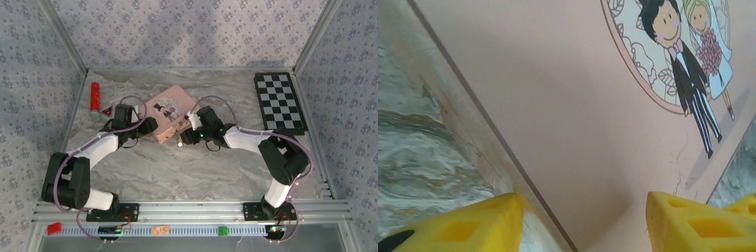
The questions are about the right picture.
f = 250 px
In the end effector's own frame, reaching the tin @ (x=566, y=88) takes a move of 1 centimetre to the left, 5 centimetres up and 0 centimetres forward.
